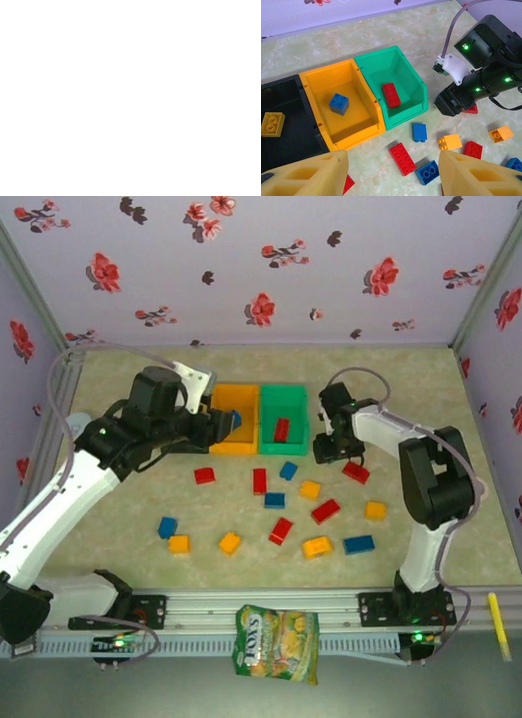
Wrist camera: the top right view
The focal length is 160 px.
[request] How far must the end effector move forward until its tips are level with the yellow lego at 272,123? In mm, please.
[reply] 187 mm or so.
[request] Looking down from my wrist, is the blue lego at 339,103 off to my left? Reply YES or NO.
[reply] YES
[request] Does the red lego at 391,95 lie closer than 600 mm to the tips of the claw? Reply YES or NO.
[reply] YES
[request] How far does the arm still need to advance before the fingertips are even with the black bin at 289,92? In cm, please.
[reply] The black bin at 289,92: 23.6 cm.
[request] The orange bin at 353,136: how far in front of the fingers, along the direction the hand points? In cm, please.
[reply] About 17.4 cm.
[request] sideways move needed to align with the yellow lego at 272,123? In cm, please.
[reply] That's 25.2 cm to the left.
